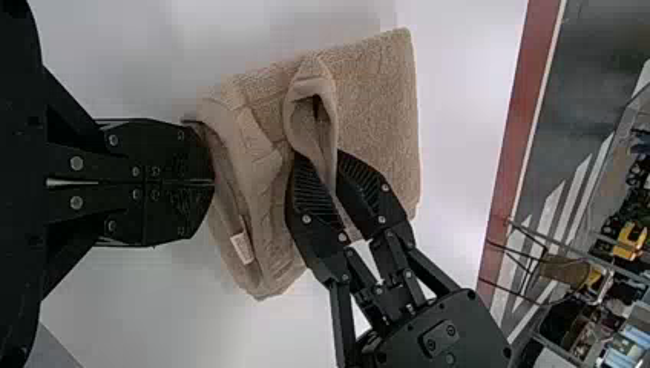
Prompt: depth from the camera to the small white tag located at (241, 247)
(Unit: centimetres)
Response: 23.5 centimetres

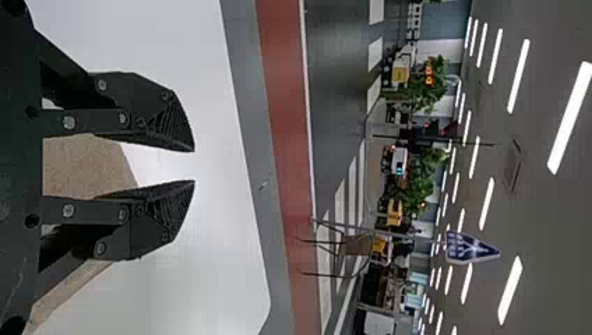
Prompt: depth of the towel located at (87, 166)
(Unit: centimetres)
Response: 29.5 centimetres

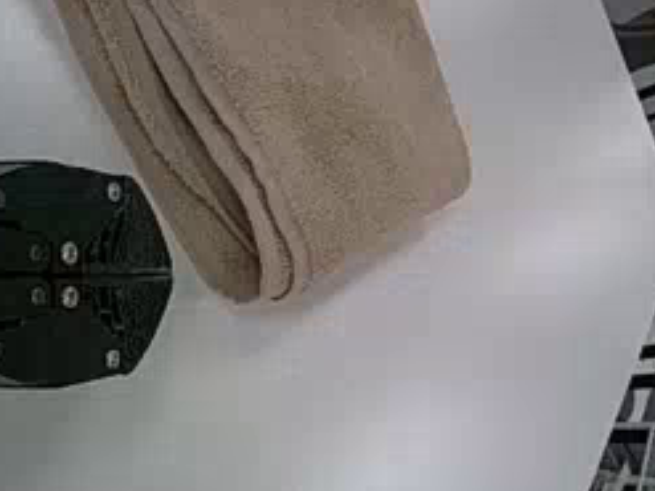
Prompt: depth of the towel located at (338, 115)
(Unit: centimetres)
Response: 28.7 centimetres

